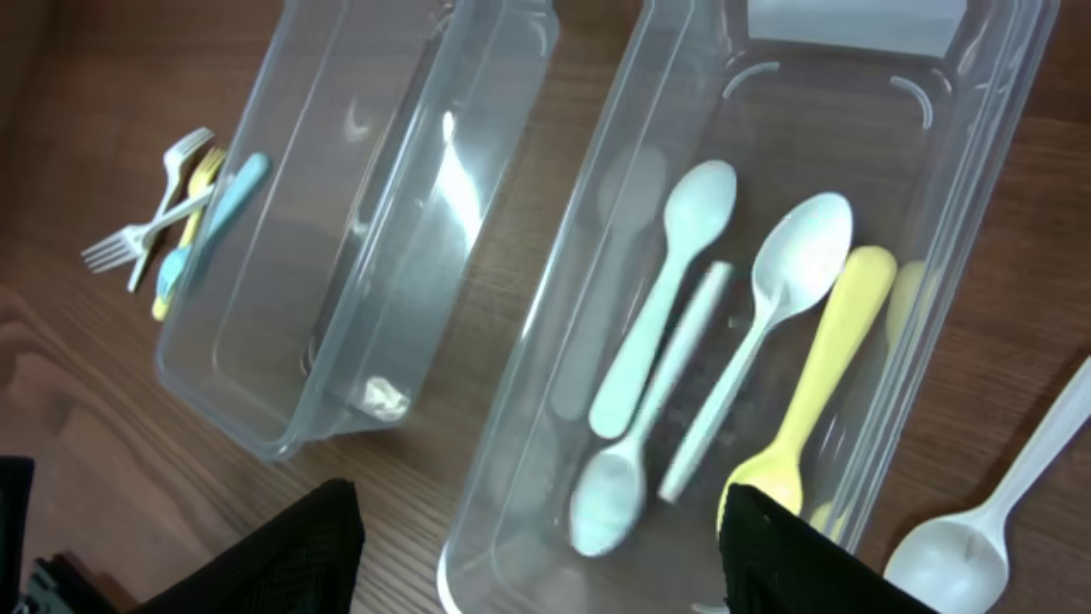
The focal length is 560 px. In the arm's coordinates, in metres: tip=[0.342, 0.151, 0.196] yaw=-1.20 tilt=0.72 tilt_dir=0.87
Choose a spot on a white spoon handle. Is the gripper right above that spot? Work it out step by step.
White spoon handle: pixel (1069, 410)
Going straight down, the gripper lands at: (697, 444)
Error right in the image ≈ 0.151 m
Error up in the image ≈ 0.018 m
Image right, in the arm's axes = (cos(yaw), sin(yaw)) = (cos(-1.20), sin(-1.20)) = (0.362, -0.932)
Image up, in the arm's axes = (-sin(yaw), cos(yaw)) = (0.932, 0.362)
Move = error right × image right + error up × image up = 0.151 × (0.362, -0.932) + 0.018 × (0.932, 0.362) = (0.071, -0.134) m
New position = tip + move = (0.342, 0.151) + (0.071, -0.134) = (0.413, 0.017) m
Length of the move = √(0.071² + (-0.134)²) = 0.152 m
Lined up (within 0.02 m)? 0.152 ≥ 0.02, so no
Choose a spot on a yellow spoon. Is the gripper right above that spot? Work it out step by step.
Yellow spoon: pixel (767, 471)
Going straight down, the gripper lands at: (697, 444)
Error right in the image ≈ 0.033 m
Error up in the image ≈ -0.011 m
Image right, in the arm's axes = (cos(yaw), sin(yaw)) = (cos(-1.20), sin(-1.20)) = (0.362, -0.932)
Image up, in the arm's axes = (-sin(yaw), cos(yaw)) = (0.932, 0.362)
Move = error right × image right + error up × image up = 0.033 × (0.362, -0.932) + (-0.011) × (0.932, 0.362) = (0.002, -0.035) m
New position = tip + move = (0.342, 0.151) + (0.002, -0.035) = (0.344, 0.116) m
Length of the move = √(0.002² + (-0.035)²) = 0.035 m
Lined up (within 0.02 m)? 0.035 ≥ 0.02, so no
